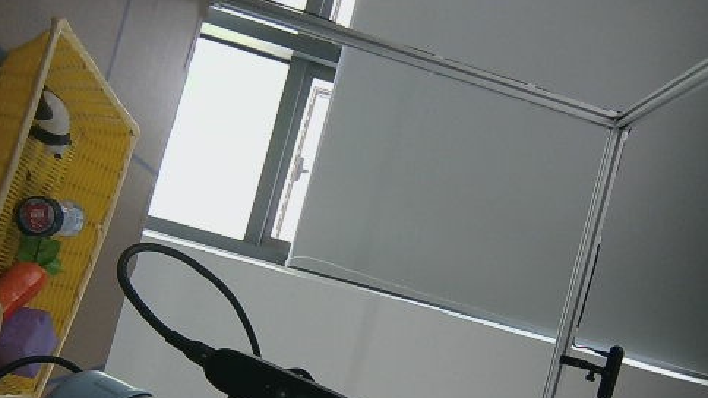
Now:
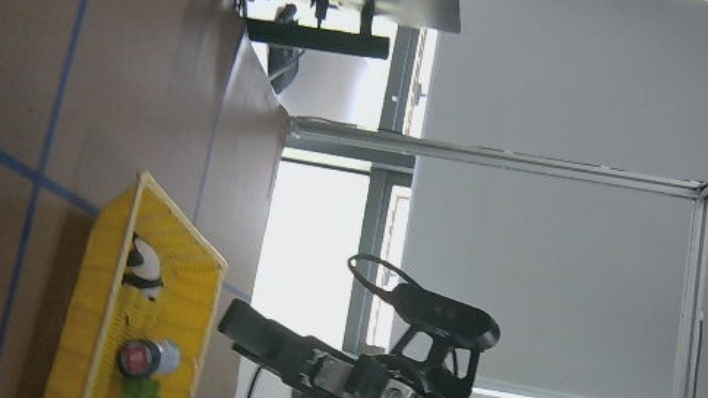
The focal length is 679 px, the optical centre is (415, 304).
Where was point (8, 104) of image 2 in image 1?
out of view
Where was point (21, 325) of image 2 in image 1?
out of view
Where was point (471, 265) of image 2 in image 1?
[386, 170]
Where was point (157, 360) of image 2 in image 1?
[59, 220]
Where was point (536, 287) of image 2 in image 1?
[447, 200]
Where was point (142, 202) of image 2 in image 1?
[56, 52]
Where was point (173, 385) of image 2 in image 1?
[74, 248]
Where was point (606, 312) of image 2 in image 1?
[510, 231]
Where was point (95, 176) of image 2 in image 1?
[4, 14]
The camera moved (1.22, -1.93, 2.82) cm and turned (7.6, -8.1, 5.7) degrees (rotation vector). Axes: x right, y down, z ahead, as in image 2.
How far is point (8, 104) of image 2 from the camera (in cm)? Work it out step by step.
Same point in image 1: out of view, so can't triangulate
Depth by eye ≈ 58.4 cm
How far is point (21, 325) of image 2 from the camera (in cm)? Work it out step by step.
Same point in image 1: out of view, so can't triangulate
Depth by eye ≈ 65.6 cm
